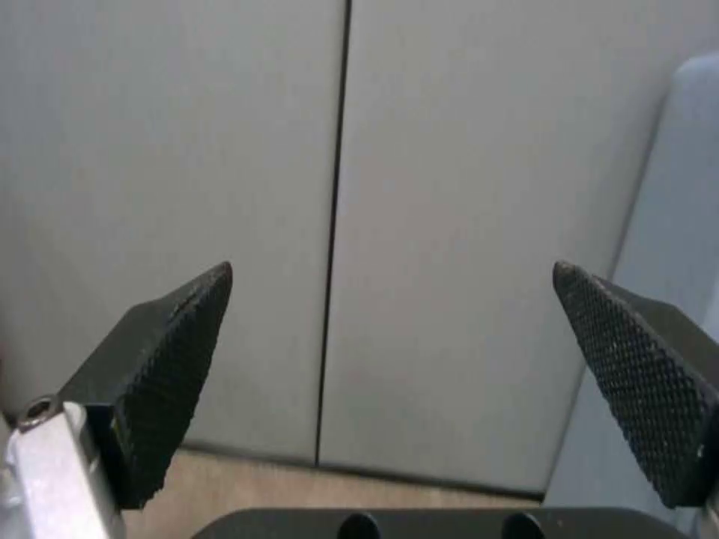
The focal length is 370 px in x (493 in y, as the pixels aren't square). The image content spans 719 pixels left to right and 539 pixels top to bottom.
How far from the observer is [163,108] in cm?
49.2

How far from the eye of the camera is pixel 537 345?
57.8 cm

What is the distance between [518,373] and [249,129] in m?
0.504

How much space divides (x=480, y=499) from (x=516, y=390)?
174mm

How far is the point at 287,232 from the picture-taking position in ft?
1.765

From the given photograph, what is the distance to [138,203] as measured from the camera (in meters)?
0.531

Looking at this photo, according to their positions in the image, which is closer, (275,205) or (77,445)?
(77,445)

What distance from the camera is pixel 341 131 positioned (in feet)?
1.625

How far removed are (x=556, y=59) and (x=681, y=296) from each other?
0.252 metres

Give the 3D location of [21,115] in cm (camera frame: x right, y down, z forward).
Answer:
(-46.9, -16.0, 50.0)

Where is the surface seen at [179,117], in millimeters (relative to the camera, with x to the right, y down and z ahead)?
(-247, -156, 495)

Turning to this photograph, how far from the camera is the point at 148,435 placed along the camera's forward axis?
77mm

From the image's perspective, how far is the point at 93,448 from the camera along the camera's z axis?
0.067 meters

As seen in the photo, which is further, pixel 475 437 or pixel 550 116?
pixel 475 437

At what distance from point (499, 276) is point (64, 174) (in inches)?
25.45

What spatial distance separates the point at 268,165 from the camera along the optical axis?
1.673 feet

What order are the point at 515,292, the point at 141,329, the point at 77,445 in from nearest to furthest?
the point at 77,445, the point at 141,329, the point at 515,292

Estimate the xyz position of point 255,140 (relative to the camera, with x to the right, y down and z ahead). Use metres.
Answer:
(-0.144, -0.134, 0.501)

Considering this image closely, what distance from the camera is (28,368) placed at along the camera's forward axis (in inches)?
24.25

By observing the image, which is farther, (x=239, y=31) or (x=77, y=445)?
(x=239, y=31)

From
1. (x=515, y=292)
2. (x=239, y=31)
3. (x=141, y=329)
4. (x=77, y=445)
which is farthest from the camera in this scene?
(x=515, y=292)

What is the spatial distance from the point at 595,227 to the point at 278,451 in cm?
58.6

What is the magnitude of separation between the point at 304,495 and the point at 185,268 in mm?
354
